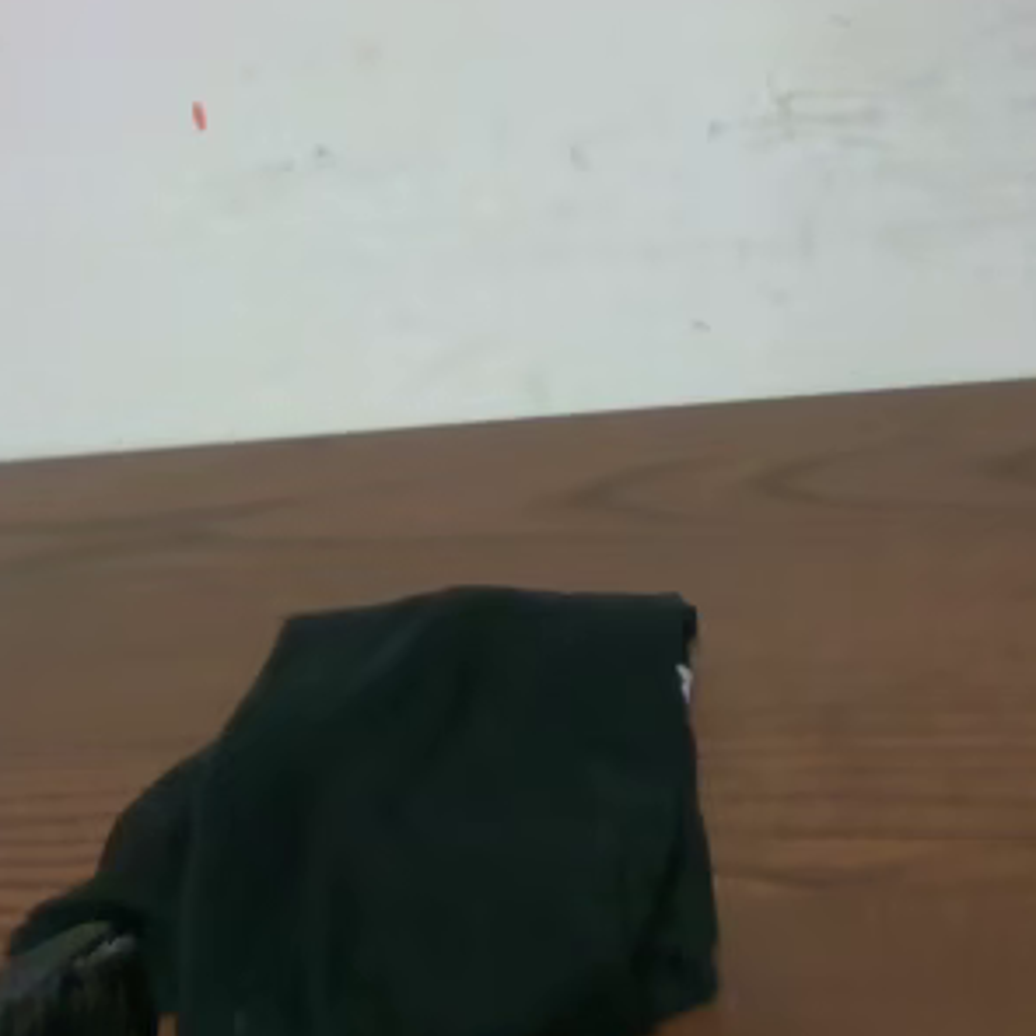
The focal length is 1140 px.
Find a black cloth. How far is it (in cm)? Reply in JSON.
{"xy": [407, 876], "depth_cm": 29.3}
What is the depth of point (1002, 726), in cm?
36.9
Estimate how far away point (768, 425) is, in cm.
57.6
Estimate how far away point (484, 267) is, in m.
0.560
